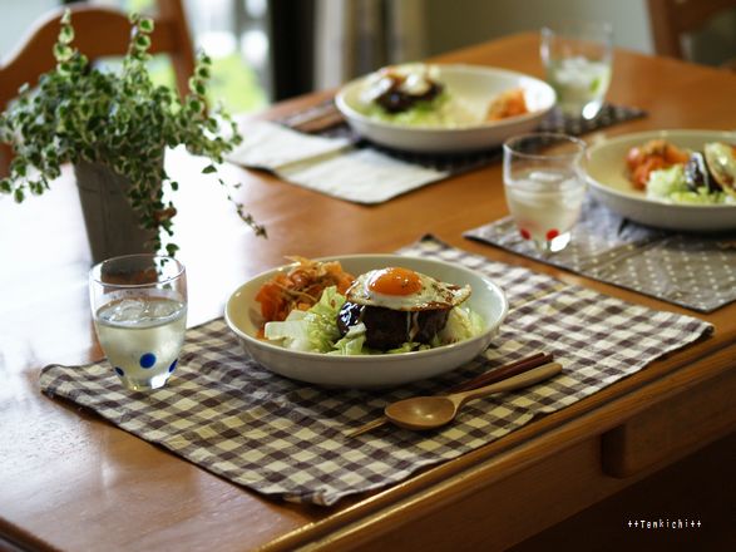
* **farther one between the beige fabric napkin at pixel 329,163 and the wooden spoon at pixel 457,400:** beige fabric napkin
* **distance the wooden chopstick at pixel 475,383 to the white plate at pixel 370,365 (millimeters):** 91
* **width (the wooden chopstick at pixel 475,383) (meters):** 0.008
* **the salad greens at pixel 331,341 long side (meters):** 0.172
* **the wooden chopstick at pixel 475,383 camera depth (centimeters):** 142.0
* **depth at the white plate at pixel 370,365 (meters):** 1.384
